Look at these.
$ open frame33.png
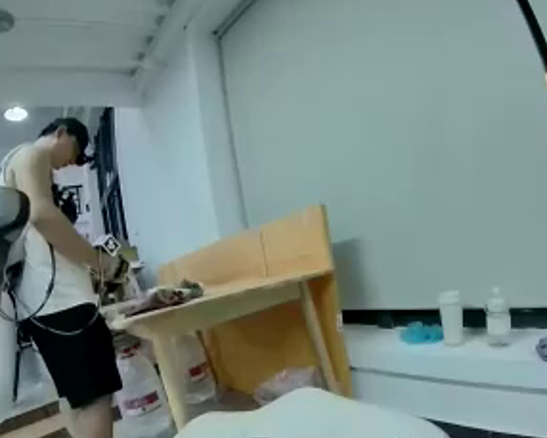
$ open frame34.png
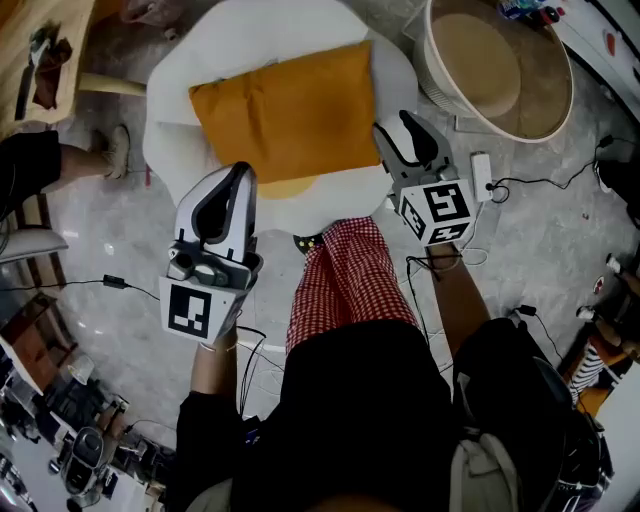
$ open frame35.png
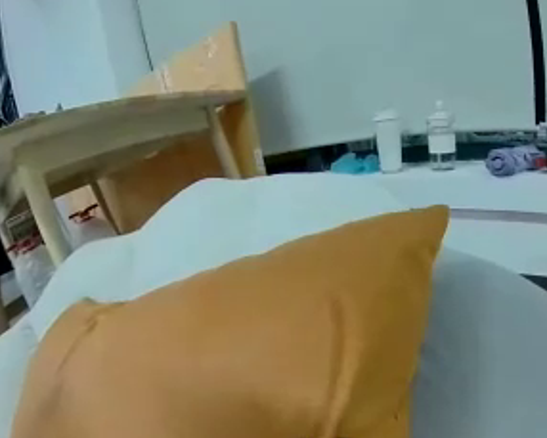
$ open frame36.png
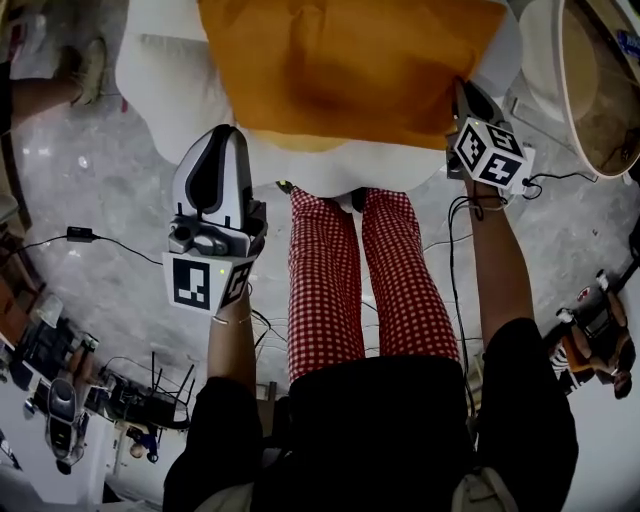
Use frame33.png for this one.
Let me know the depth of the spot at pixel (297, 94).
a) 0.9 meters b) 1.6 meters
b
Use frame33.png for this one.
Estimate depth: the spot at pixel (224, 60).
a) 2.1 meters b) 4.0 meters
a
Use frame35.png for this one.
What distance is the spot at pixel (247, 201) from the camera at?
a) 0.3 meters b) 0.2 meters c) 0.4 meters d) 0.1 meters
c
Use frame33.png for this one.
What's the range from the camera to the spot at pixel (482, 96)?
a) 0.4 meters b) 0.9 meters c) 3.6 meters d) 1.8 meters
b
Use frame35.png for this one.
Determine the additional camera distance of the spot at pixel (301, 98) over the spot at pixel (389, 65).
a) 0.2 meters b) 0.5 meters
a
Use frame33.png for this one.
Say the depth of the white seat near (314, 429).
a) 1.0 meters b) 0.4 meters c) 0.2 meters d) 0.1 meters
b
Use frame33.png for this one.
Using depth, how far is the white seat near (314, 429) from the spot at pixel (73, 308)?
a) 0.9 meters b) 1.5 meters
a
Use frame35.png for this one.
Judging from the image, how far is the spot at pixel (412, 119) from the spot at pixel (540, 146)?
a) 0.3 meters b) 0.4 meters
b
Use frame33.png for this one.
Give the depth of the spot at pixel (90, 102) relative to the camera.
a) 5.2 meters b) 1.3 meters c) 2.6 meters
c
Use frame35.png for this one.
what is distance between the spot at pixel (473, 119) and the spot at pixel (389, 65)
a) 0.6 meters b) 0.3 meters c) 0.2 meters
b
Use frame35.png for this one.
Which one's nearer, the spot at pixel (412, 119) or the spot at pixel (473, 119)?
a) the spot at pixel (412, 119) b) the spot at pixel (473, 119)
b
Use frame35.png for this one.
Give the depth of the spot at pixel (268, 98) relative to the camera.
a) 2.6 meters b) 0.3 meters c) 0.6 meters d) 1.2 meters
d
